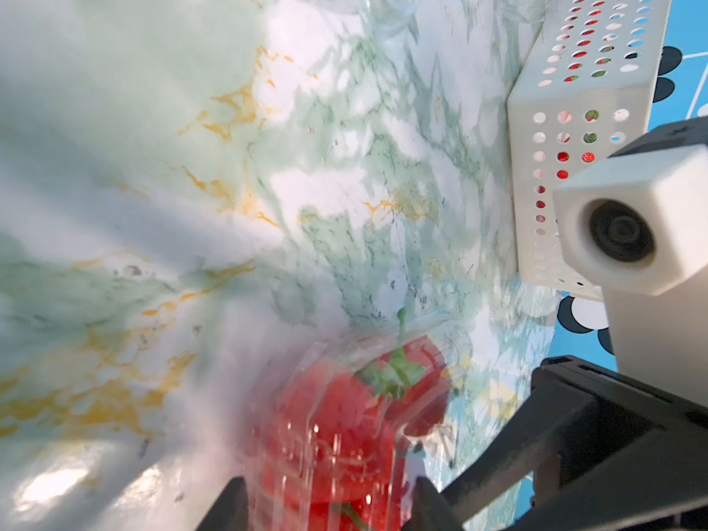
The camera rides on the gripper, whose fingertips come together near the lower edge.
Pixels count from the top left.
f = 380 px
For the arm to point straight at the white perforated basket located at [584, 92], its up/down shift in the gripper's own frame is 7.9 centimetres up.
Compared with the jaws, the white perforated basket is off to the right.
Moving straight along its axis, the tool tip reaches the level of the white perforated basket after 20.0 centimetres.
